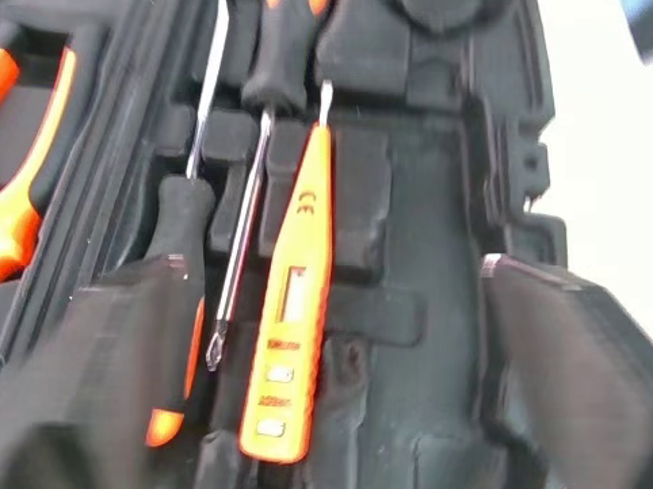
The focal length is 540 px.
**Question:** Give me the depth of the slim orange tester screwdriver at pixel (286, 312). Report lengths in mm.
**Answer:** 153

**Question:** Give me the depth of the spot at pixel (239, 230). Report lengths in mm.
**Answer:** 171

**Question:** Give me the depth of the spot at pixel (470, 175). Report lengths in mm.
**Answer:** 197

